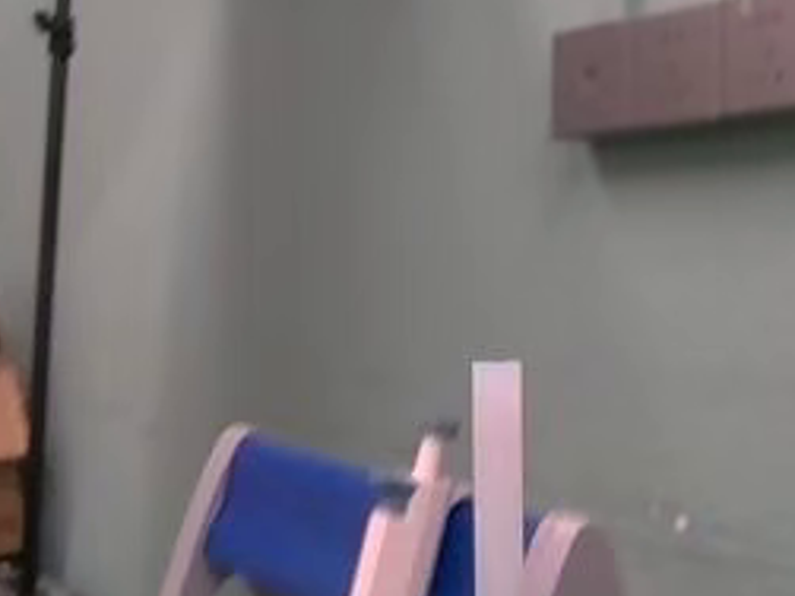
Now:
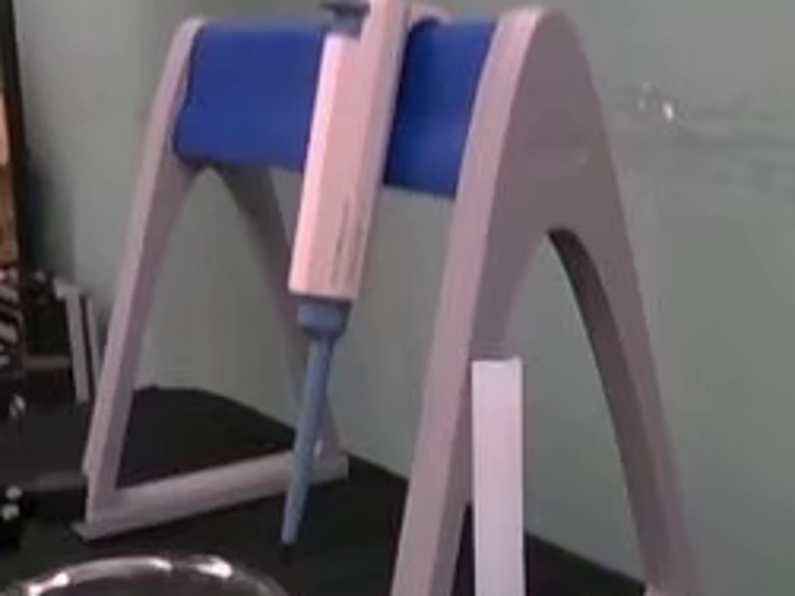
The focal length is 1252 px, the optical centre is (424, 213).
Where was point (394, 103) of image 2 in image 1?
[430, 577]
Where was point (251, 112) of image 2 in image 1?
[286, 539]
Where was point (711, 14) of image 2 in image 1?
[728, 436]
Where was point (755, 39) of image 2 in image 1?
[770, 468]
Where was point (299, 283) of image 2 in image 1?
out of view
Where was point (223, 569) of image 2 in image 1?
out of view
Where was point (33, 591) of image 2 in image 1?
out of view
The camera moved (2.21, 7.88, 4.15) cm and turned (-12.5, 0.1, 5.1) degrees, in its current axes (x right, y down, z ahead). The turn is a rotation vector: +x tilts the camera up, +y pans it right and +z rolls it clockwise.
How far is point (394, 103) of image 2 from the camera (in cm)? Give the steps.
Match in image 1: (430, 577)
Lens distortion: small
With the camera's turn undone = (430, 577) rotated by (12.5, -0.1, -5.1) degrees = (447, 293)
Parallax in y = 293 - 103 = 190 px
Pixels from centre = 293 - 213 = 80 px
Depth = (focal length * move down - pixels from centre * move ahead) / parallax = (1252 * 7.88 - 80 * 4.15) / 190 = (9865.76 - 332) / 190 = 9533.76 / 190 = 50.2 cm
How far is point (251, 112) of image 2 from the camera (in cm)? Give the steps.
Match in image 1: (286, 539)
Lens distortion: small
With the camera's turn undone = (286, 539) rotated by (12.5, -0.1, -5.1) degrees = (305, 270)
Parallax in y = 270 - 112 = 158 px
Pixels from centre = 270 - 213 = 57 px
Depth = (focal length * move down - pixels from centre * move ahead) / parallax = (1252 * 7.88 - 57 * 4.15) / 158 = (9865.76 - 236.55) / 158 = 9629.21 / 158 = 60.9 cm
